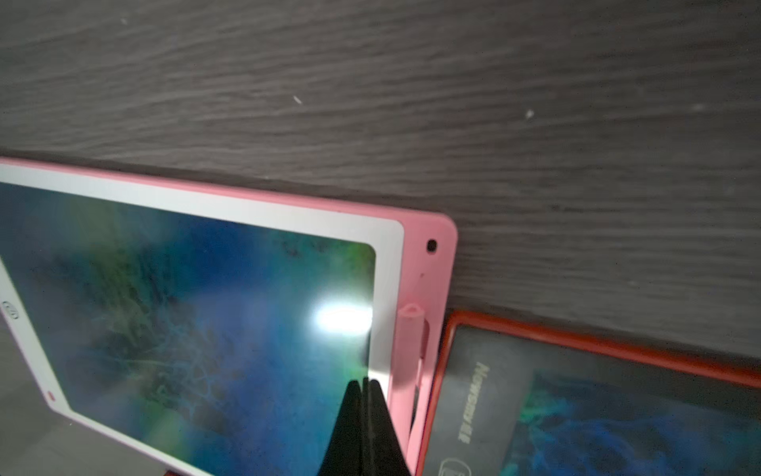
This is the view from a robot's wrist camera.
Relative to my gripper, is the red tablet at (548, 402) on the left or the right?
Right.

